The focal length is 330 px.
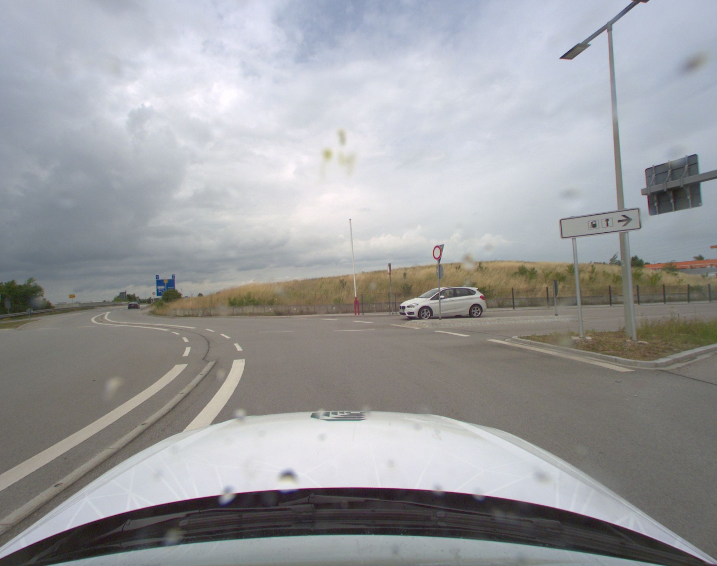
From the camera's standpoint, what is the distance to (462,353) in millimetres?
7727

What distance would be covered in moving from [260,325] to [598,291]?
1413 inches

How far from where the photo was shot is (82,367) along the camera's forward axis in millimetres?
7205

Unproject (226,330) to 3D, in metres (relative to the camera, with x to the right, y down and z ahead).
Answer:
(-5.95, 2.11, 14.59)

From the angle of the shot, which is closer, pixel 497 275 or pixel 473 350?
pixel 473 350

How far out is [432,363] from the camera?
684 centimetres

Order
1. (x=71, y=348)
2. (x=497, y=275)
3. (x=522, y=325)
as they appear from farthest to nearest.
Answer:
1. (x=497, y=275)
2. (x=522, y=325)
3. (x=71, y=348)

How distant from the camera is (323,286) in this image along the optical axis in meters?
33.9

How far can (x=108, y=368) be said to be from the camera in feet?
22.6

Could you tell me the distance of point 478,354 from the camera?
7607mm

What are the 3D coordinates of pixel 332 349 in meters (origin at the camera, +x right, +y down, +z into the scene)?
(-0.72, 1.70, 8.69)

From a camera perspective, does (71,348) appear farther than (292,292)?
No

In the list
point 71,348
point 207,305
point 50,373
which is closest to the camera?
point 50,373

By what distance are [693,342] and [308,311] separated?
66.5ft

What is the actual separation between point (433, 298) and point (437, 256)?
115 inches

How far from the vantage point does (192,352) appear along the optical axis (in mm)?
8767

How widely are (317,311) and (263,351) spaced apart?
1663cm

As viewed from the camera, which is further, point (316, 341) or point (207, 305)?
point (207, 305)

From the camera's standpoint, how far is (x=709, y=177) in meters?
19.7

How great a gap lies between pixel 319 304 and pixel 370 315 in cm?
794

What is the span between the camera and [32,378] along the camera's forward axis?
20.2ft

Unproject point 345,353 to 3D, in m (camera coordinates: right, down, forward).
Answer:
(-0.35, 1.68, 8.04)

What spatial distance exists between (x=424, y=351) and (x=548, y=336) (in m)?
3.78
